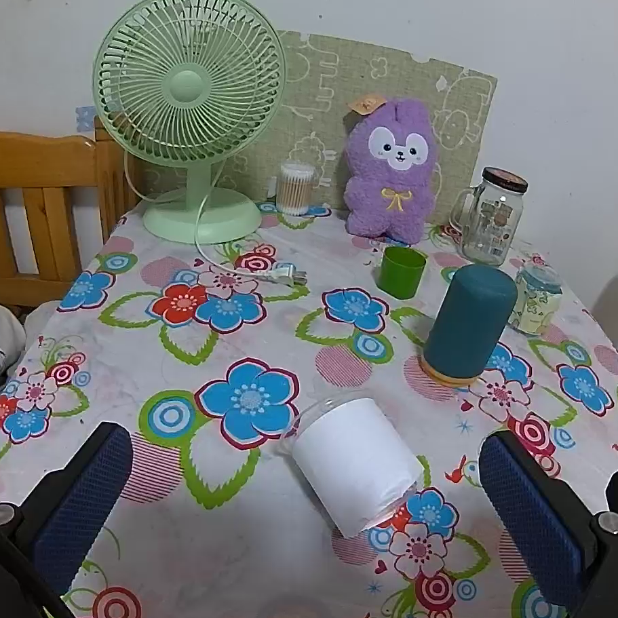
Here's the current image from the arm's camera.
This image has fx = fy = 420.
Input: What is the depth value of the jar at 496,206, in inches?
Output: approximately 21.7 in
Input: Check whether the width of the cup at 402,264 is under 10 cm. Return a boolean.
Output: true
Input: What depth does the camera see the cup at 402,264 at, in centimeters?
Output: approximately 50.6 cm
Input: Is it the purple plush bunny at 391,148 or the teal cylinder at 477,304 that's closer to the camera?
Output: the teal cylinder
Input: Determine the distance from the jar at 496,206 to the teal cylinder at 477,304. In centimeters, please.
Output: approximately 30.0 cm
